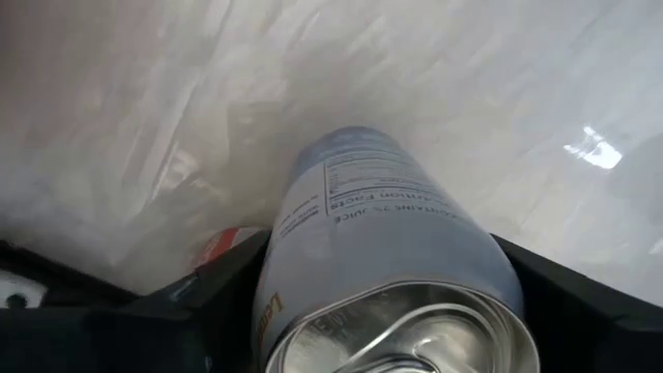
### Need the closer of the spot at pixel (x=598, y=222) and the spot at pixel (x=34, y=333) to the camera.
It's the spot at pixel (x=34, y=333).

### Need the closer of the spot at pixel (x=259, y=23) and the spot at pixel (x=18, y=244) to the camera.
It's the spot at pixel (x=259, y=23).

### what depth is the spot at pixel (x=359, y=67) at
It's about 0.163 m away.

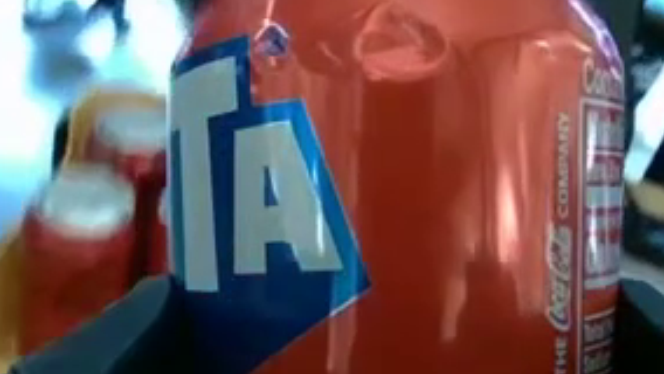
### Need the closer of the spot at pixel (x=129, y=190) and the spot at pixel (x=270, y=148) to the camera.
It's the spot at pixel (x=270, y=148).

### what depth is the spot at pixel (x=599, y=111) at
It's about 0.086 m away.

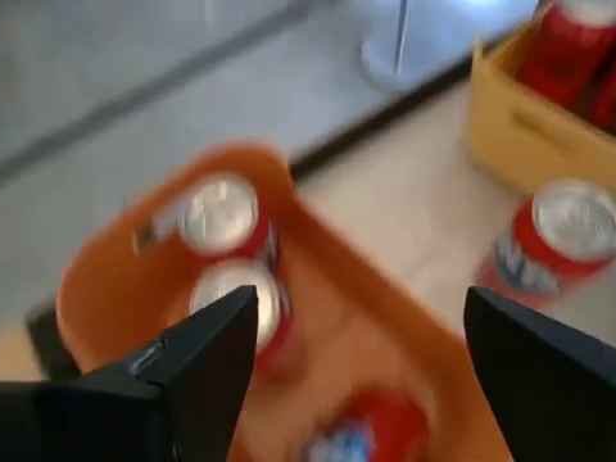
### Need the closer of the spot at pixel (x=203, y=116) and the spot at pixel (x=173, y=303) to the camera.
It's the spot at pixel (x=173, y=303).

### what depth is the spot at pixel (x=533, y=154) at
It's about 0.350 m away.

